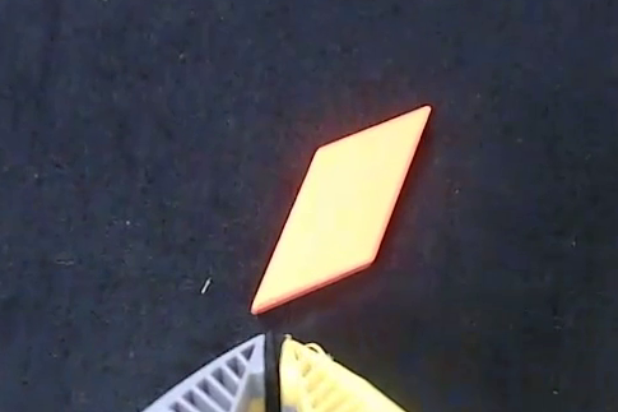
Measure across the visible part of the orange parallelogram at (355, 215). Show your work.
Physical span ~ 2.7 cm
Edge pixels: (299, 192), (387, 229)
Apparent span = sqrt((387 - 299)**2 + (229 - 192)**2) = 95 px
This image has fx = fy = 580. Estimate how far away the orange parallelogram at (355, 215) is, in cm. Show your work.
Depth = focal length * physical span / apparent span = 580 * 2.7 / 95 = 16.5 cm
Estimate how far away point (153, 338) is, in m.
0.156
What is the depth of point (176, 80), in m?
0.172
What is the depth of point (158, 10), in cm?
17.7
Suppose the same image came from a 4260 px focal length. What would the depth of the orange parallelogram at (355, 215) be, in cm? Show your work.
Depth = focal length * physical span / apparent span = 4260 * 2.7 / 95 = 121.1 cm
